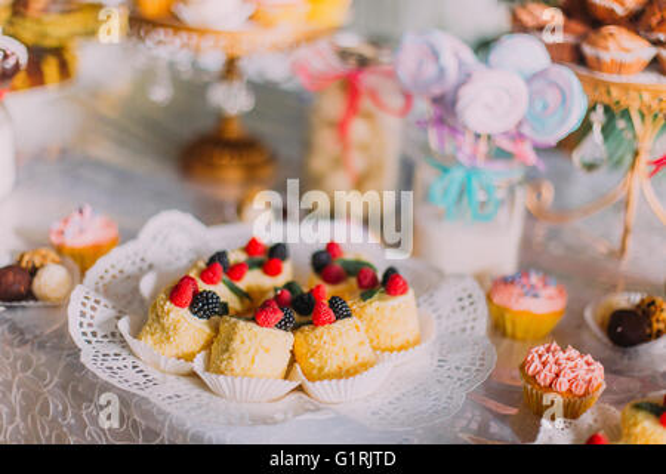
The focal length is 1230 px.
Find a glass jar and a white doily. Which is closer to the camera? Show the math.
Glass jar: at (469, 219), depth ≈ 97.6 cm
White doily: at (204, 409), depth ≈ 78.8 cm
Comparison: 78.8 < 97.6
Closer to the camera: white doily
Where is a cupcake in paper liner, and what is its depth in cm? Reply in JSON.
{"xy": [250, 356], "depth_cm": 79.7}
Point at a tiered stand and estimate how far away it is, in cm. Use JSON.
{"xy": [230, 132], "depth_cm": 122.7}
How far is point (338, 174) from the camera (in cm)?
110.8
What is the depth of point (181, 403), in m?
0.790
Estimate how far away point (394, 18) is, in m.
1.535
